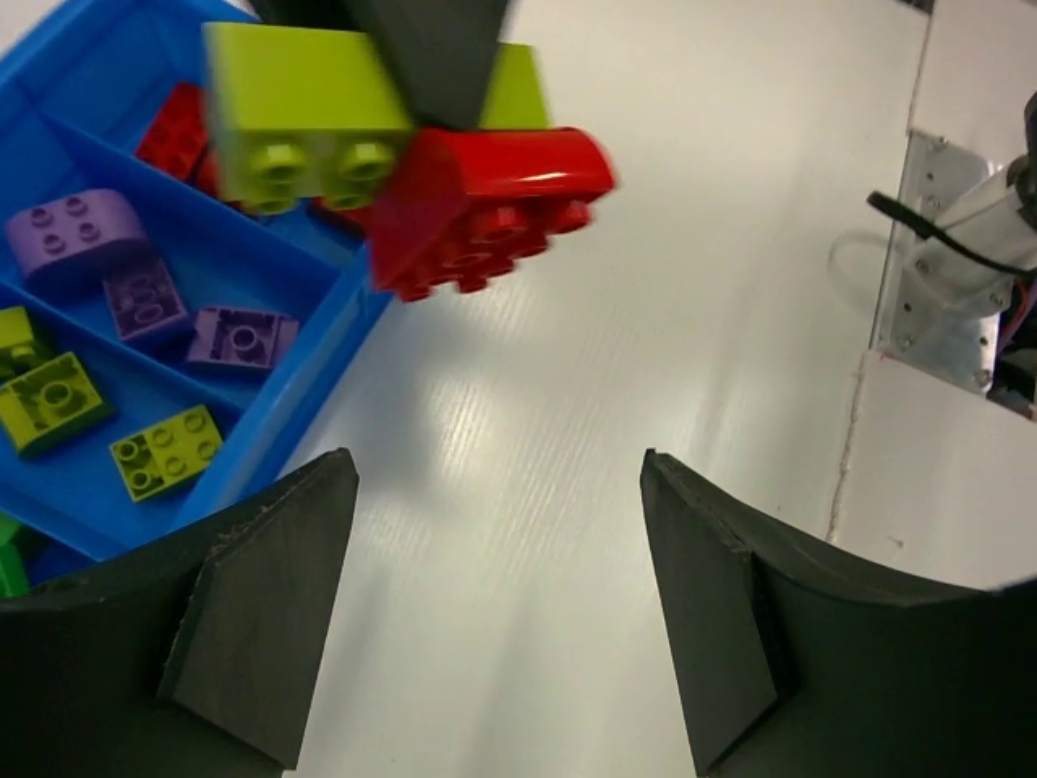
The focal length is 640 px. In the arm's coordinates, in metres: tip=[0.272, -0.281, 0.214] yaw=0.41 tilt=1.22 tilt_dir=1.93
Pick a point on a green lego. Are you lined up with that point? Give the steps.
Green lego: at (170, 453)
Where the gripper would land, going straight down: (459, 553)
Gap right in the image: about -0.145 m
Gap up in the image: about 0.043 m
Image right, in the arm's axes = (cos(yaw), sin(yaw)) = (cos(0.41), sin(0.41)) = (0.917, 0.399)
Image up, in the arm's axes = (-sin(yaw), cos(yaw)) = (-0.399, 0.917)
Move = gap right * image right + gap up * image up = -0.145 * (0.917, 0.399) + 0.043 * (-0.399, 0.917) = (-0.150, -0.018) m
Target = tip + move = (0.272, -0.281) + (-0.150, -0.018) = (0.122, -0.299) m
Distance to move = sqrt((-0.150)^2 + (-0.018)^2) = 0.151 m
Lined up (within 0.02 m)? 0.151 >= 0.02, so no
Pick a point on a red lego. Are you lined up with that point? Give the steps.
Red lego: at (473, 203)
Where the gripper would land, going straight down: (459, 553)
Gap right in the image: about -0.009 m (measured in the arm's xy plane; from this camera angle, the point appears right of the landing spot)
Gap up in the image: about 0.031 m
Image right, in the arm's axes = (cos(yaw), sin(yaw)) = (cos(0.41), sin(0.41)) = (0.917, 0.399)
Image up, in the arm's axes = (-sin(yaw), cos(yaw)) = (-0.399, 0.917)
Move = gap right * image right + gap up * image up = -0.009 * (0.917, 0.399) + 0.031 * (-0.399, 0.917) = (-0.021, 0.025) m
Target = tip + move = (0.272, -0.281) + (-0.021, 0.025) = (0.251, -0.256) m
Distance to move = sqrt((-0.021)^2 + 0.025^2) = 0.033 m
Lined up (within 0.02 m)? 0.033 >= 0.02, so no
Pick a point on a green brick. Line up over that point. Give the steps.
Green brick: at (308, 114)
Where the gripper would land, going straight down: (459, 553)
Gap right in the image: about -0.037 m
Gap up in the image: about 0.047 m
Image right, in the arm's axes = (cos(yaw), sin(yaw)) = (cos(0.41), sin(0.41)) = (0.917, 0.399)
Image up, in the arm's axes = (-sin(yaw), cos(yaw)) = (-0.399, 0.917)
Move = gap right * image right + gap up * image up = -0.037 * (0.917, 0.399) + 0.047 * (-0.399, 0.917) = (-0.053, 0.028) m
Target = tip + move = (0.272, -0.281) + (-0.053, 0.028) = (0.219, -0.253) m
Distance to move = sqrt((-0.053)^2 + 0.028^2) = 0.060 m
Lined up already (within 0.02 m)? 0.060 >= 0.02, so no
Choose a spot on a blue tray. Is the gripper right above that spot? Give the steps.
Blue tray: at (85, 85)
Where the gripper would land, going straight down: (459, 553)
Gap right in the image: about -0.204 m
Gap up in the image: about 0.230 m
Image right, in the arm's axes = (cos(yaw), sin(yaw)) = (cos(0.41), sin(0.41)) = (0.917, 0.399)
Image up, in the arm's axes = (-sin(yaw), cos(yaw)) = (-0.399, 0.917)
Move = gap right * image right + gap up * image up = -0.204 * (0.917, 0.399) + 0.230 * (-0.399, 0.917) = (-0.279, 0.130) m
Target = tip + move = (0.272, -0.281) + (-0.279, 0.130) = (-0.007, -0.151) m
Distance to move = sqrt((-0.279)^2 + 0.130^2) = 0.308 m
Lined up (within 0.02 m)? 0.308 >= 0.02, so no
